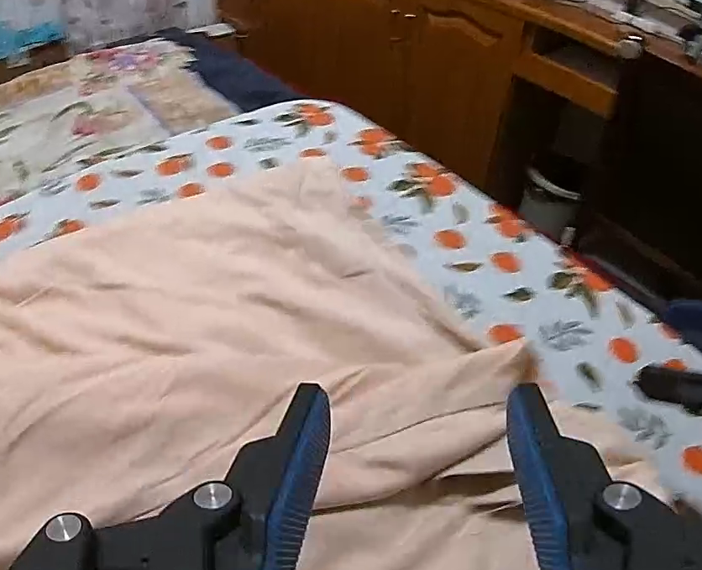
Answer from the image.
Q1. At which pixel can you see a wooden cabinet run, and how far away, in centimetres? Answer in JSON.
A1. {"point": [396, 37], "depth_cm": 138.8}

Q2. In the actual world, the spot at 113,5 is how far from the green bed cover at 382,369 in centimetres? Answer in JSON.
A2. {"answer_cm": null}

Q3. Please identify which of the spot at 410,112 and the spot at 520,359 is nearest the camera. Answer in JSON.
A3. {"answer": "spot at 520,359"}

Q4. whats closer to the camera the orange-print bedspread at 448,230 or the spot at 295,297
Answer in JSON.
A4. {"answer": "spot at 295,297"}

